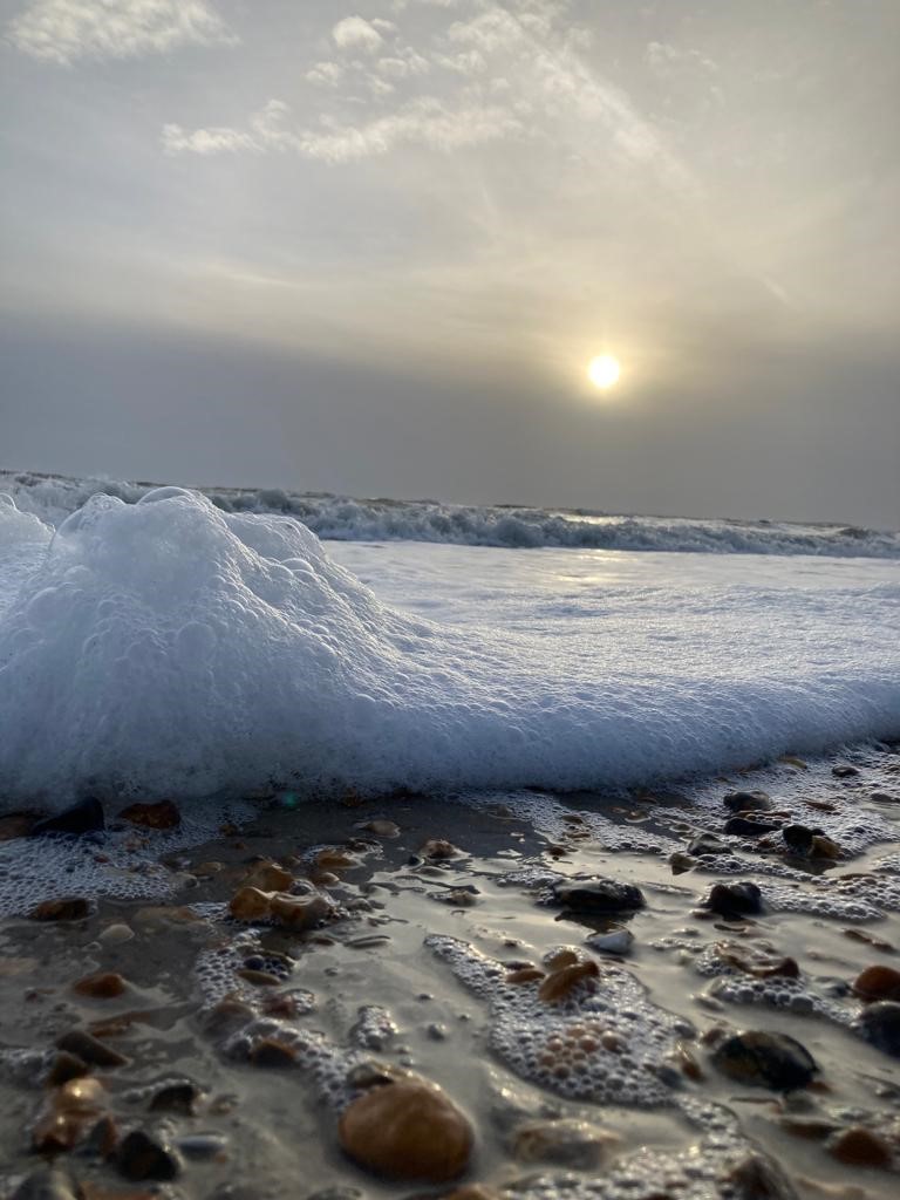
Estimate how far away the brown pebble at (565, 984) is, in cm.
46.9
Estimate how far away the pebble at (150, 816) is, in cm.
68.5
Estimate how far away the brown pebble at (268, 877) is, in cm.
57.8
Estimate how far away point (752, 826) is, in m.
0.711
